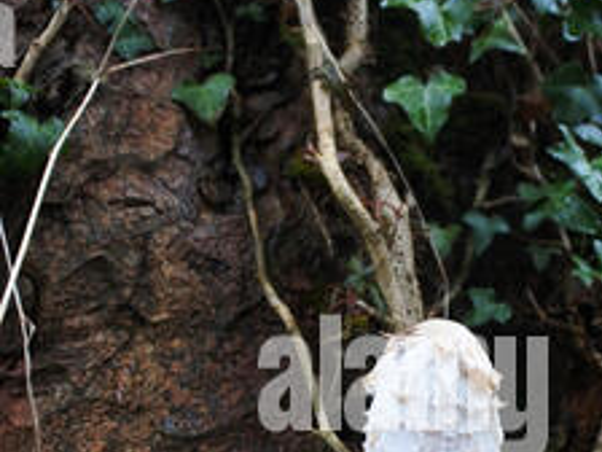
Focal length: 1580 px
Guess how far the green leaf at x=442, y=9 is from the lens. No need to be exact.
Answer:
~66 cm
